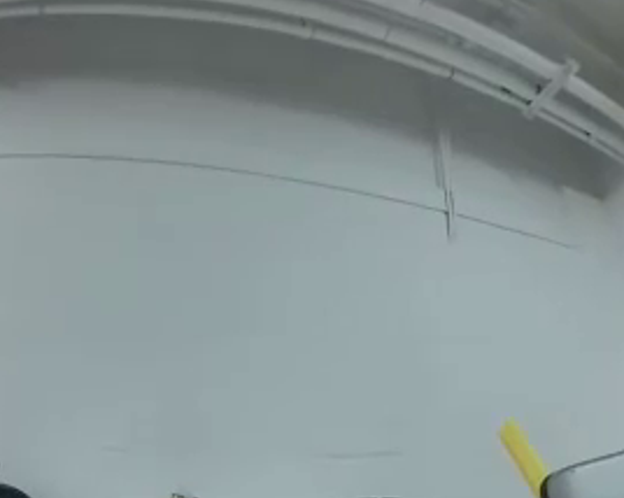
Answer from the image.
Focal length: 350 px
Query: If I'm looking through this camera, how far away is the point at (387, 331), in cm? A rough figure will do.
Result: Looks like 127 cm.
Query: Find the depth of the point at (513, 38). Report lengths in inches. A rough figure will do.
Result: Around 72 in.
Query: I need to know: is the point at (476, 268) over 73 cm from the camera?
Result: yes
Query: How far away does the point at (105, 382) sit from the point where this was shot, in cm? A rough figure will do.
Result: 105 cm, roughly.
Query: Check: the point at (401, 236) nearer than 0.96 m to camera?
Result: no
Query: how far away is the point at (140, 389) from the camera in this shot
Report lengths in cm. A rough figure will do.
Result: Around 105 cm.
